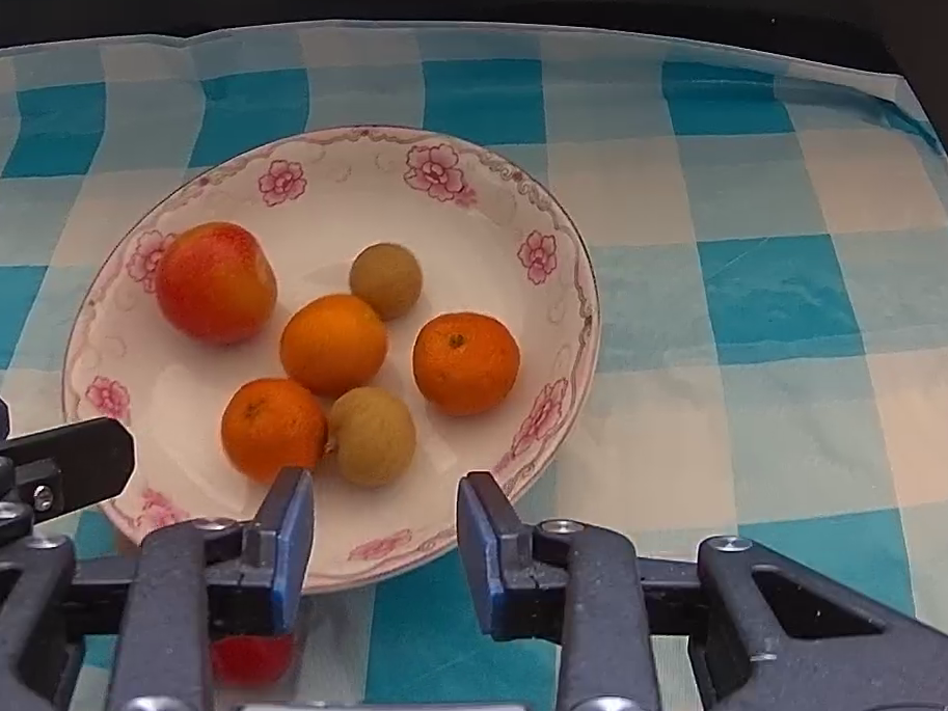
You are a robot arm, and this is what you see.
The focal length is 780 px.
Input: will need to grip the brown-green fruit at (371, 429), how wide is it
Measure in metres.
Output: Around 0.025 m
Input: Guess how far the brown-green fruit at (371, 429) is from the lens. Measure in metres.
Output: Around 0.227 m
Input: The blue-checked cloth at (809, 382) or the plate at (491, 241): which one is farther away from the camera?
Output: The plate
